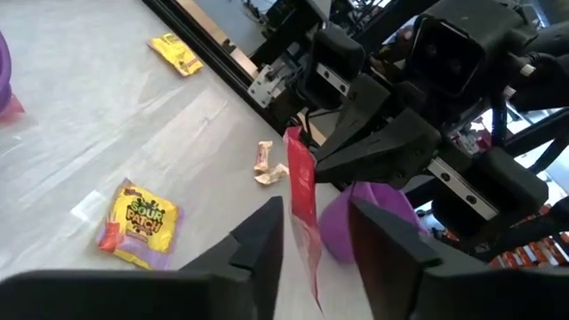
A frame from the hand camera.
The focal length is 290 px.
Lining my fingers up with the red packet at x=300, y=160 takes a sideways move of 0.003 m to the left.
The forward offset of the red packet at x=300, y=160 from the gripper's fingertips along the tool axis is 0.042 m.
